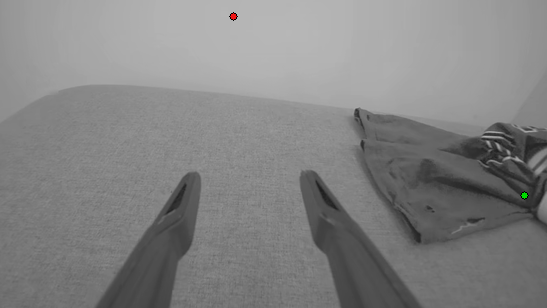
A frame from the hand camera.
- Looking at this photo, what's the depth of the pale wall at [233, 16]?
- 18.2 inches
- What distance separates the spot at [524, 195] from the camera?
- 10.3 inches
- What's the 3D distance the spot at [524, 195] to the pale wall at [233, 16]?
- 19.4 inches
